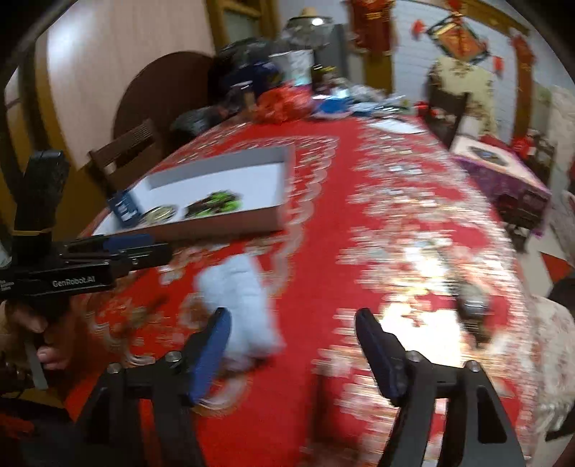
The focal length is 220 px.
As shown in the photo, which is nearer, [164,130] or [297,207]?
[297,207]

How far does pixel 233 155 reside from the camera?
38.3cm

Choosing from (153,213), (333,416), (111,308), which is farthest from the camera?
(153,213)

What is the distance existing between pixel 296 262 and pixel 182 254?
0.14m

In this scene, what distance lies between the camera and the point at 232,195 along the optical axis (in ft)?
0.93

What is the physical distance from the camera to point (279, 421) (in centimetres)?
11.5

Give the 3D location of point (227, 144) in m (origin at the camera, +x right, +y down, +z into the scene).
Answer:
(-0.178, -0.319, 0.565)

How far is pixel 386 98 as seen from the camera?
2.712 ft

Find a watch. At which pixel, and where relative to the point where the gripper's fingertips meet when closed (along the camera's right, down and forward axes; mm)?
(473,313), offset (147, 10, -1)

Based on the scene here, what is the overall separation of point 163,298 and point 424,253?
0.886 feet

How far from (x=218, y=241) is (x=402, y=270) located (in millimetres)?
200

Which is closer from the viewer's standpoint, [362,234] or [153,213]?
[362,234]

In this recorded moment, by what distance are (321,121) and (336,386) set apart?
0.73 m

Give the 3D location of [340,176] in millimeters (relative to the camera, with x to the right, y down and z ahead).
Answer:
(81, -124, 326)

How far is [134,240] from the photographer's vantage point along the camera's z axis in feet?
0.64

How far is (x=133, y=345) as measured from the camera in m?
0.16

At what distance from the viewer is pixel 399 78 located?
1.73m

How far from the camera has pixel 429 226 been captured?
0.22 m
